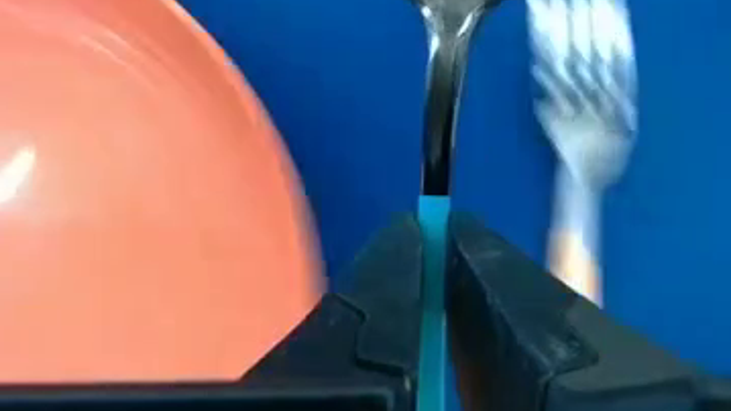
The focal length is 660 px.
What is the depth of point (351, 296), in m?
0.075
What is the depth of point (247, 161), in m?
0.217
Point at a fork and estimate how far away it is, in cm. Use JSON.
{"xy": [579, 19], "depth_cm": 21.5}
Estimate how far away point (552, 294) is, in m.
0.076
